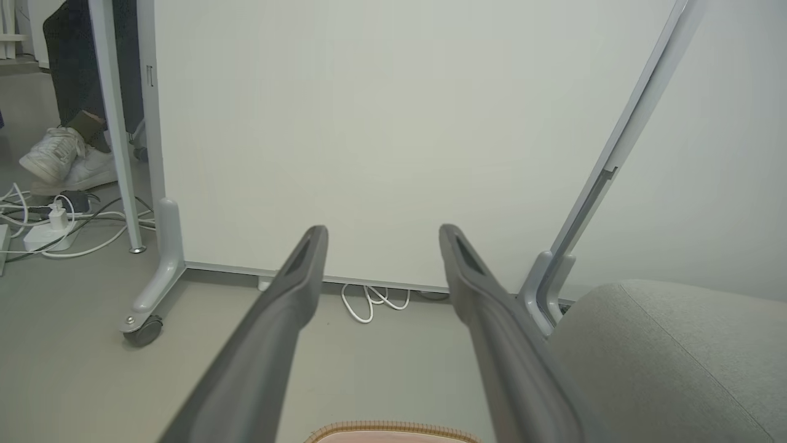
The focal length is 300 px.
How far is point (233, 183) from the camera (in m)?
0.65
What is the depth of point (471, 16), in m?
0.56
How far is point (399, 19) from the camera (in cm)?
54.9
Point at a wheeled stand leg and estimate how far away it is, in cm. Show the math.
Position in the image: (140, 325)
Endpoints: (136, 346), (178, 214)
Size in pixels = sqrt((178 - 136)^2 + (346 - 214)^2) = 139 px
Physical size: about 28.2 cm
Distance = focal length * physical size / size in pixels = 300 * 28.2 / 139 = 60.9 cm
